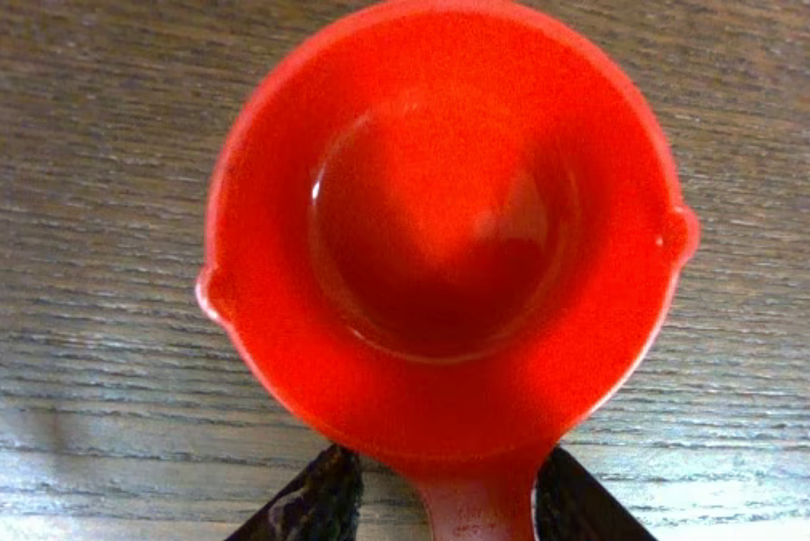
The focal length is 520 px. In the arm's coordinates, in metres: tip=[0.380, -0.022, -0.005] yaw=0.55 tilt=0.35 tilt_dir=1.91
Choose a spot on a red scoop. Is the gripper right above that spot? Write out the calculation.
Red scoop: pixel (454, 227)
Where the gripper would land: (452, 474)
Gap right in the picture ~ 0.000 m
Gap up in the picture ~ 0.044 m
Picture right, in the arm's axes = (cos(yaw), sin(yaw)) = (cos(0.55), sin(0.55)) = (0.853, 0.523)
Picture up, in the arm's axes = (-sin(yaw), cos(yaw)) = (-0.523, 0.853)
Move = gap right * picture right + gap up * picture up = 0.000 * (0.853, 0.523) + 0.044 * (-0.523, 0.853) = (-0.023, 0.038) m
New position = tip + move = (0.380, -0.022) + (-0.023, 0.038) = (0.357, 0.016) m
Distance to move = sqrt((-0.023)**2 + 0.038**2) = 0.044 m
Lined up (within 0.02 m)? 0.044 >= 0.02, so no
